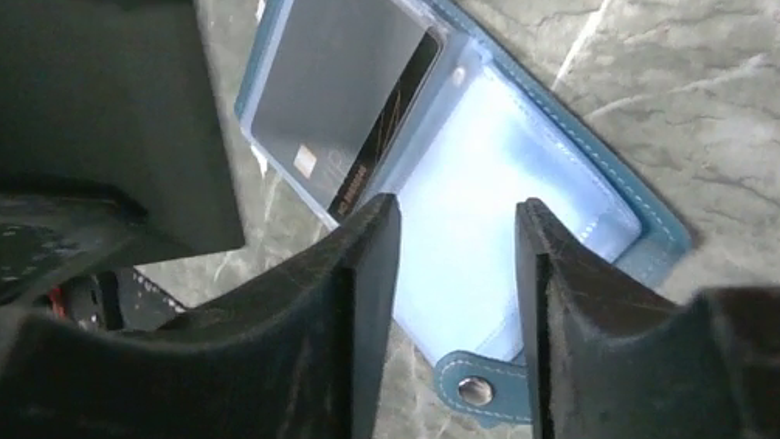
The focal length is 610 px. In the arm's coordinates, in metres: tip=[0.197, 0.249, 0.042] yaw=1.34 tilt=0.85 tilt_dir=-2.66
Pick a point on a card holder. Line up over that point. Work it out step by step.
Card holder: pixel (377, 89)
Where the gripper would land: (533, 170)
Gap right in the picture: about -0.051 m
Gap up in the picture: about 0.019 m
Picture right, in the arm's axes = (cos(yaw), sin(yaw)) = (cos(1.34), sin(1.34)) = (0.229, 0.973)
Picture up, in the arm's axes = (-sin(yaw), cos(yaw)) = (-0.973, 0.229)
Move = gap right * picture right + gap up * picture up = -0.051 * (0.229, 0.973) + 0.019 * (-0.973, 0.229) = (-0.030, -0.045) m
Target = tip + move = (0.197, 0.249) + (-0.030, -0.045) = (0.167, 0.204) m
Distance to move = sqrt((-0.030)^2 + (-0.045)^2) = 0.054 m
Lined up before moving (within 0.02 m)? 0.054 >= 0.02, so no
